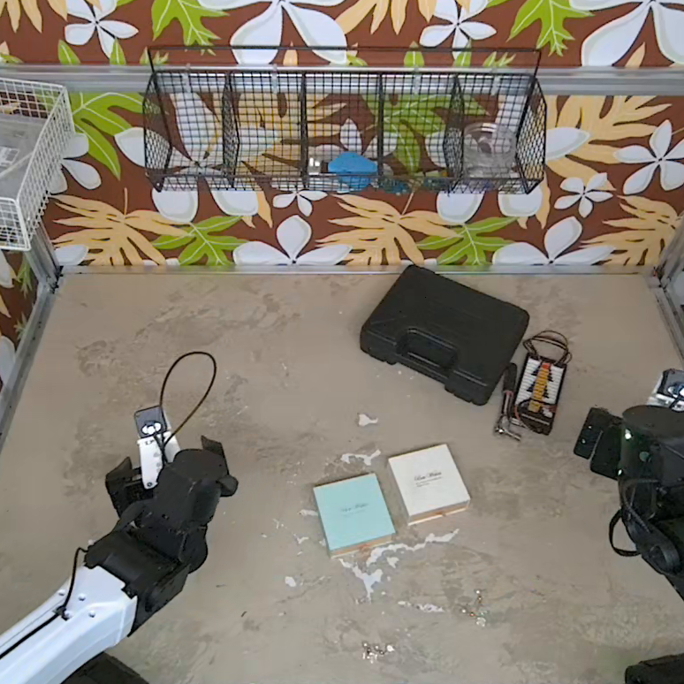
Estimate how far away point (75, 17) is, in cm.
89.5
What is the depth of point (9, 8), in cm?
89.1
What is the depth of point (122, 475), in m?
0.76
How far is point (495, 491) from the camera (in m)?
0.95
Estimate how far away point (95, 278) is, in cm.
125.0
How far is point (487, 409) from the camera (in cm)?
103.0
